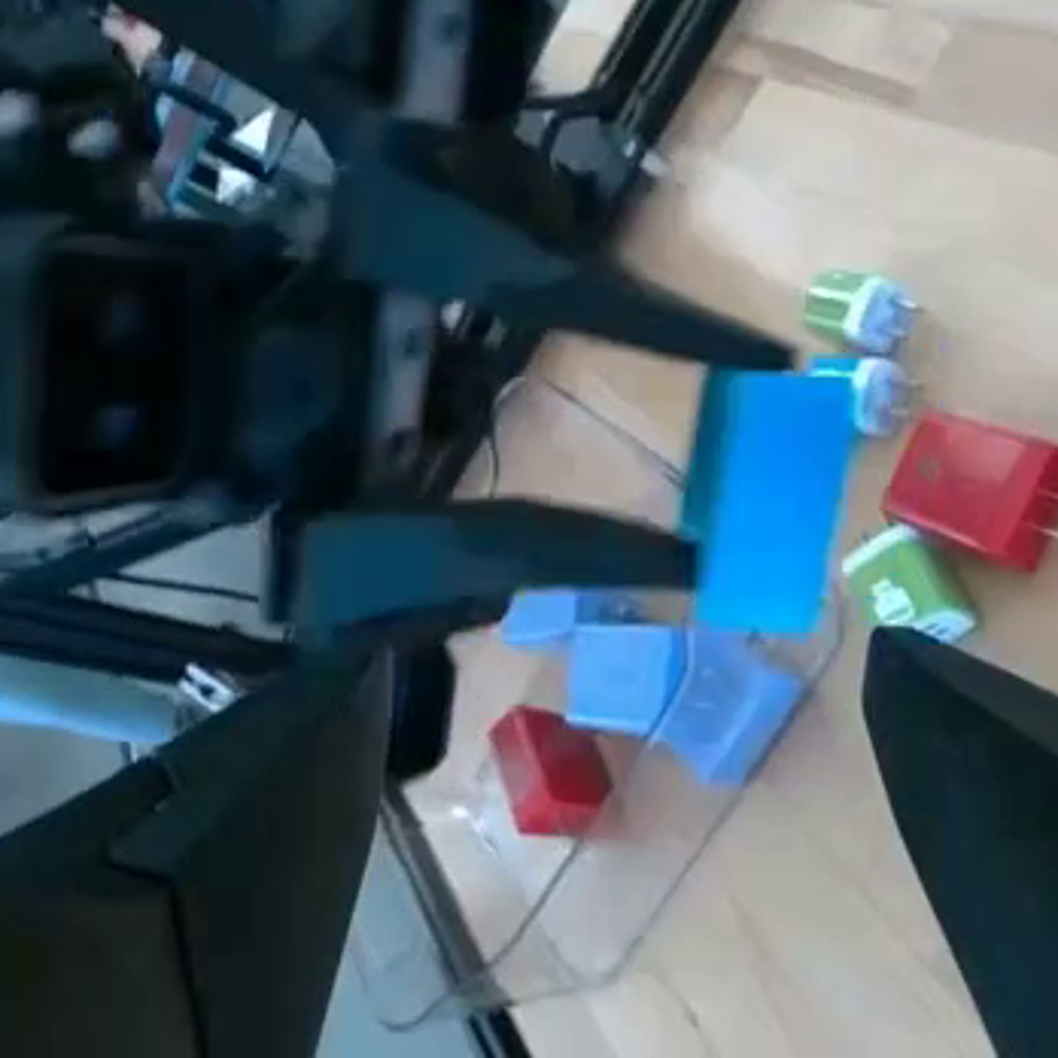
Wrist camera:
Would the robot find the red block @ (554, 770) narrow enough for its fingers, which open to 10 centimeters? Answer yes or no. yes
The location of the blue block @ (627, 658): how do I move the red block @ (554, 770) there, using the camera's left/right, up/down and forward/back? In centimetres, please. Positive means right and down and forward. [3.1, -6.1, -4.7]
